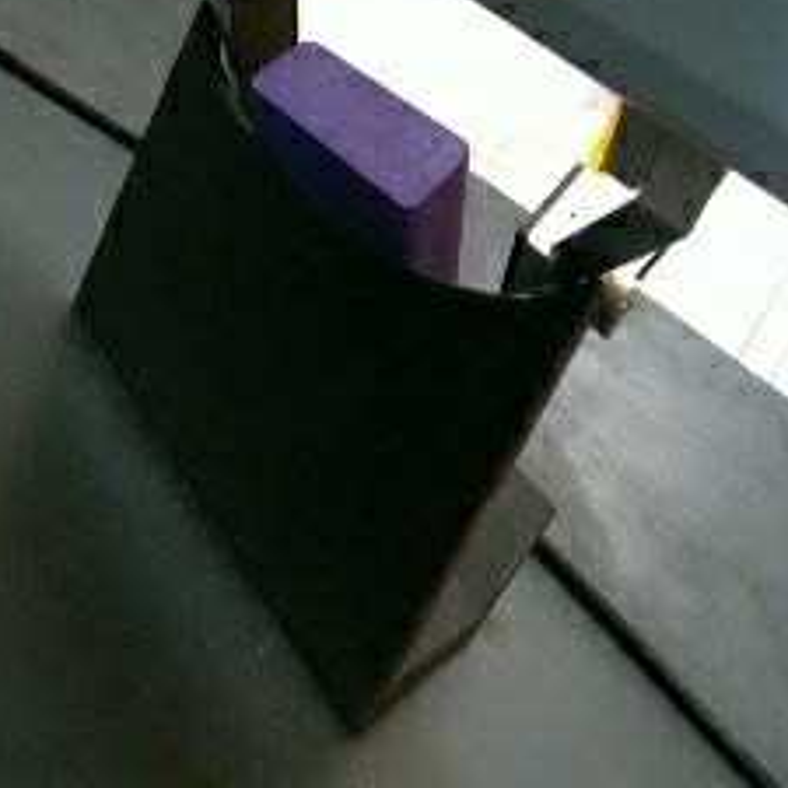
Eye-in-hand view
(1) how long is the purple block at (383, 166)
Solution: 2.2 in
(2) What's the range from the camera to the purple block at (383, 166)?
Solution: 4.5 in
